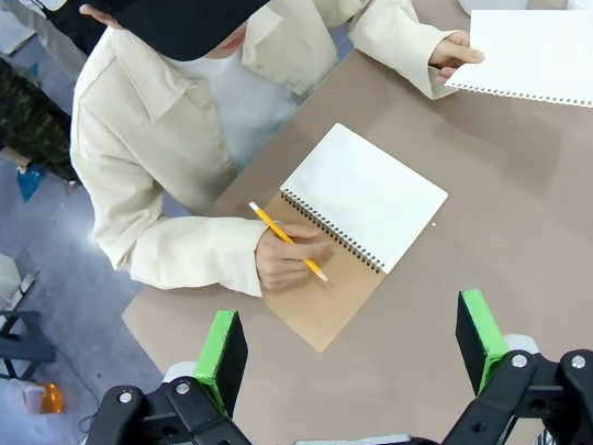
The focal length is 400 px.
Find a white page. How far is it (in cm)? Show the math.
Pixel: (378, 202)
Edge pixels: (312, 150), (417, 234)
Span in the image = sqrt((417 - 312)**2 + (234 - 150)**2) = 134 px
Actual span ~ 20.4 cm
Depth = focal length * actual span / span in the image = 400 * 20.4 / 134 = 60.9 cm
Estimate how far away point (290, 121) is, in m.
0.641
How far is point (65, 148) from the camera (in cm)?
168.8
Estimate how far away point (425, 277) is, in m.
0.506
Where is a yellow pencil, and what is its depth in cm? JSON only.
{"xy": [261, 213], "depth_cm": 53.6}
